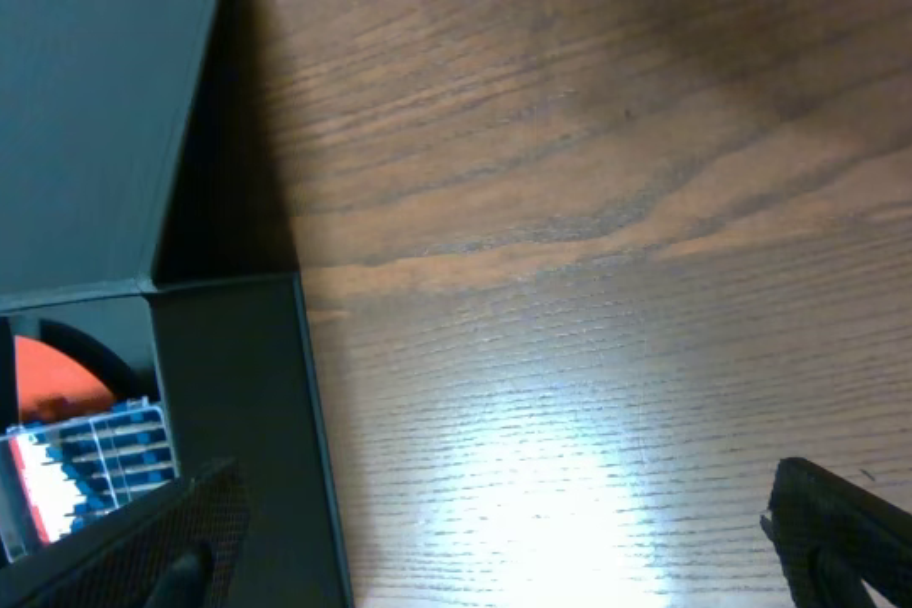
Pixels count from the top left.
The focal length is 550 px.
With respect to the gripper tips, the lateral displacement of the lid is 0.187 m left.
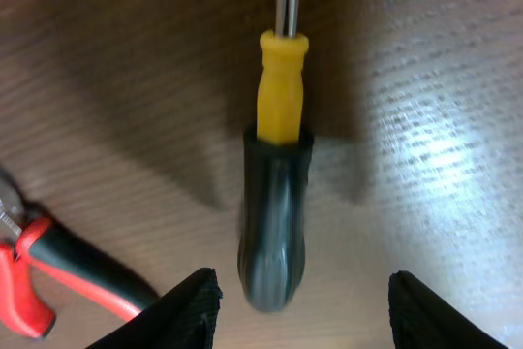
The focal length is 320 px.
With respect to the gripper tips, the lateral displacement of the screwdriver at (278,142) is 0.005 m left.
